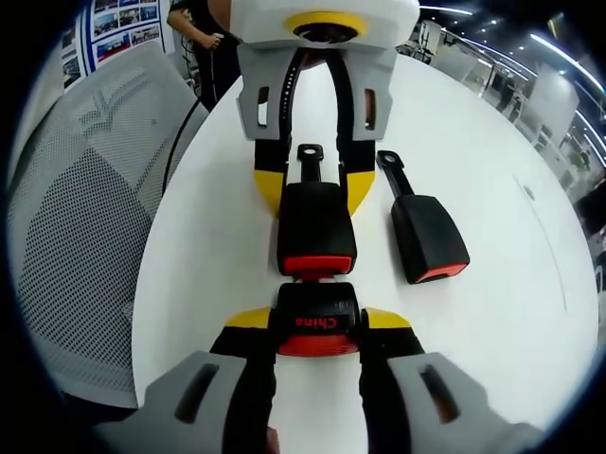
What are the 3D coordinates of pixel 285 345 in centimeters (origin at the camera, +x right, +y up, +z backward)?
(-1.3, -6.5, -9.6)

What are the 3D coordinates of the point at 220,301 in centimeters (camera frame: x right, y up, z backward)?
(-6.4, -5.3, -12.7)

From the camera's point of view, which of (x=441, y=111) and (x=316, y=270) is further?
(x=441, y=111)

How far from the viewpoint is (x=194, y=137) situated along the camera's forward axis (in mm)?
242

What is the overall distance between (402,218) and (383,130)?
2.61 inches

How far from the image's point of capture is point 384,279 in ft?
0.457

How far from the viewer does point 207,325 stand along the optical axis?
11.6 centimetres

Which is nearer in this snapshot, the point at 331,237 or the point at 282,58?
the point at 282,58

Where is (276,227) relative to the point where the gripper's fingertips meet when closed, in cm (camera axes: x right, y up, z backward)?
(-3.0, 6.1, -3.6)

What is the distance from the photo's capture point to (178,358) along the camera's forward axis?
3.86 inches

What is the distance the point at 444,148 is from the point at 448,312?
247mm

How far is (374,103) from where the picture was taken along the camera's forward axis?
0.333 ft

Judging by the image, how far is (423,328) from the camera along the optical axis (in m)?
0.117

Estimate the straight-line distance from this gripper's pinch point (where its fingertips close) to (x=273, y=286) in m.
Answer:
0.037

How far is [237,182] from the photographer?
0.190 m

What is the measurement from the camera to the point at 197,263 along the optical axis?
5.56 inches

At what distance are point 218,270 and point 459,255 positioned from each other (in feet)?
0.592

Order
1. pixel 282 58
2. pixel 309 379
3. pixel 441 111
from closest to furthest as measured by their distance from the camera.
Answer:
pixel 282 58 < pixel 309 379 < pixel 441 111

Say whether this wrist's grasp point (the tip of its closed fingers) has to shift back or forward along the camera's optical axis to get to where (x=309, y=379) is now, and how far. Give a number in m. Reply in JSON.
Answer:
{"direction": "back", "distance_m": 0.025}

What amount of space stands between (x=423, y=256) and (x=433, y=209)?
0.149ft

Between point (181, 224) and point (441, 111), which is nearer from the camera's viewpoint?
point (181, 224)

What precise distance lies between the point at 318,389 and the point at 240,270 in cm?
10.1

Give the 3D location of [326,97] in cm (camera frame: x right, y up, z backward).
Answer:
(3.0, 23.5, -31.4)

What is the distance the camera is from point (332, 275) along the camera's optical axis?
0.413ft

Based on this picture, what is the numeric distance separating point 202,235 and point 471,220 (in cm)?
27.2

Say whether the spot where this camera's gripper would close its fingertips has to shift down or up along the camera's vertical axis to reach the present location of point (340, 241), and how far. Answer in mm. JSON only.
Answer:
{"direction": "up", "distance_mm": 53}

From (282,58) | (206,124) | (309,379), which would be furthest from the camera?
(206,124)
